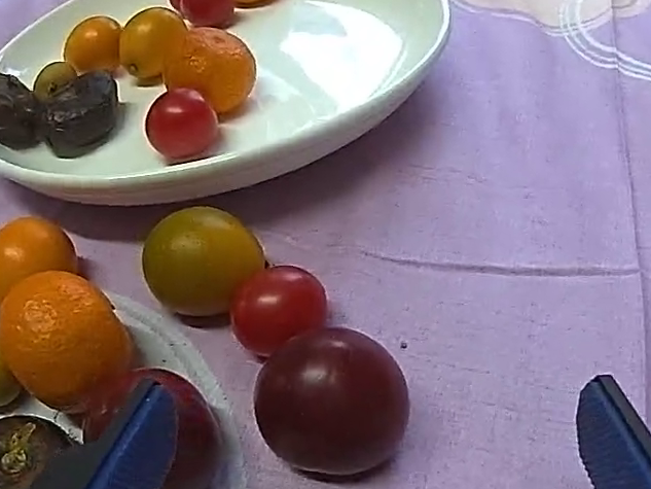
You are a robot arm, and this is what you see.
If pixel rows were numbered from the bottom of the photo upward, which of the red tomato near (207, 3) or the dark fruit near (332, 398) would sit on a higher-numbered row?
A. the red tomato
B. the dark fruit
A. the red tomato
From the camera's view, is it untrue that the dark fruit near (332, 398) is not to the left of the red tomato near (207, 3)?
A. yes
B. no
B. no
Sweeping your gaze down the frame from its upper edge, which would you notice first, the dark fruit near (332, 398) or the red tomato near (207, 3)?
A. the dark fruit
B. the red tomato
B. the red tomato
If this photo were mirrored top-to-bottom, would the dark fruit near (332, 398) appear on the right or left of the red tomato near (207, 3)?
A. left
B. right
B. right
